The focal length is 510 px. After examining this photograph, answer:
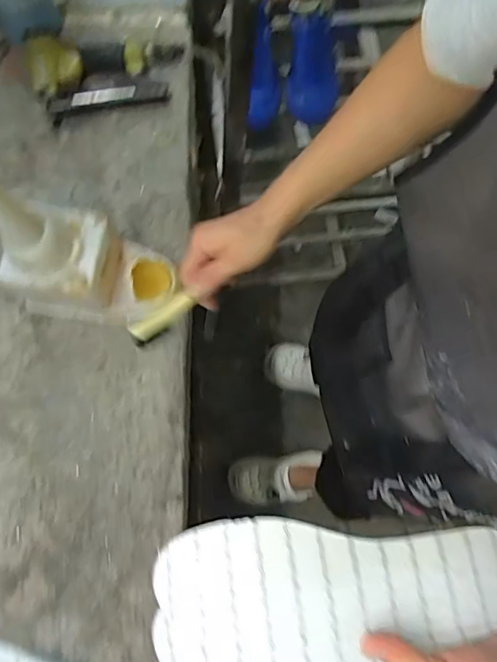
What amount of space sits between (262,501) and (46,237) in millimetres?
891

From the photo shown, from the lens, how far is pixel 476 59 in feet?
1.066

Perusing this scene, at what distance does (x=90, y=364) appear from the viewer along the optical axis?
26.14 inches

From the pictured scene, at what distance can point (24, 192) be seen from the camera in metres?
0.711

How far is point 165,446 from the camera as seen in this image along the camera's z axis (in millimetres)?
650

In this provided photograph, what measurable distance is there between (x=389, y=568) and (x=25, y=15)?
0.829m

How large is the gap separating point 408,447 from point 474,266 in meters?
0.241

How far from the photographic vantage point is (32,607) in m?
0.585

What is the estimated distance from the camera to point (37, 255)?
0.557 m

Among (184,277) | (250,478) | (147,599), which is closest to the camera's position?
(184,277)

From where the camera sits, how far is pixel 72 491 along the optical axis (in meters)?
0.634

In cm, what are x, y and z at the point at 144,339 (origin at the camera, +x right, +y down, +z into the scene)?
(-9.8, 0.9, 46.8)

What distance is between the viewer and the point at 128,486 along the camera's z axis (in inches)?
25.27

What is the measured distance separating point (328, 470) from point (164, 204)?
58.6cm

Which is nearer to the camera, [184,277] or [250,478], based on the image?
[184,277]

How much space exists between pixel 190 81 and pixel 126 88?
0.322ft

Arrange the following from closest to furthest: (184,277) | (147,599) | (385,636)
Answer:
(385,636), (184,277), (147,599)

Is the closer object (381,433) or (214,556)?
(214,556)

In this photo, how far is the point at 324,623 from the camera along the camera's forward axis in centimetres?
32.9

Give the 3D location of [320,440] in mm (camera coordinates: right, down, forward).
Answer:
(188, 294, 1347)

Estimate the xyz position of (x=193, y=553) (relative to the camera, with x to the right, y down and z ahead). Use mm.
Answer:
(-39, 154, 345)

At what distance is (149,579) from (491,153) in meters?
0.588

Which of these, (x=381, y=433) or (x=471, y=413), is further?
(x=381, y=433)
